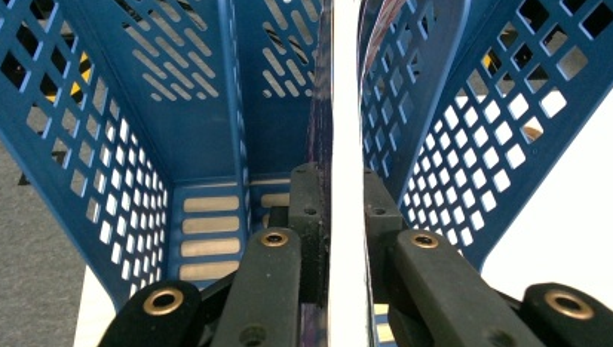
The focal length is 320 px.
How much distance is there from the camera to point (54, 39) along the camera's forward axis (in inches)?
5.83

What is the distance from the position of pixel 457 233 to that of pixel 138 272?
0.25m

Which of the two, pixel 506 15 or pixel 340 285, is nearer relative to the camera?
pixel 340 285

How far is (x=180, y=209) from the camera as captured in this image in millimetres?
340

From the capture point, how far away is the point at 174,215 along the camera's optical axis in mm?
334

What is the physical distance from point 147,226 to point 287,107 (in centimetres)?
14.9

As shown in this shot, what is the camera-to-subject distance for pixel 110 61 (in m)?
0.20

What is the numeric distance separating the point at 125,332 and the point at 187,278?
0.28 metres

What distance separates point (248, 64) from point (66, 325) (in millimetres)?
948

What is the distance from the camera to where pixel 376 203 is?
0.09m

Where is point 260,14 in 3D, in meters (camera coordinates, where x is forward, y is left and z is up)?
(0.193, 0.028, 0.096)

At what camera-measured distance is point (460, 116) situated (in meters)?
0.25

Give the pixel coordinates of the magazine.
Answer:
[346,86]

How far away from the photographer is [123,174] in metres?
0.22

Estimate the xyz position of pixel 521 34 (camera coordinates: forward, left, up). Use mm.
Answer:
(187, -125, 81)

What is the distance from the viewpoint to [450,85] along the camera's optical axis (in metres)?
0.25

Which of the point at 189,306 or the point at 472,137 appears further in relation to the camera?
the point at 472,137

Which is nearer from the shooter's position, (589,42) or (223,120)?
(589,42)
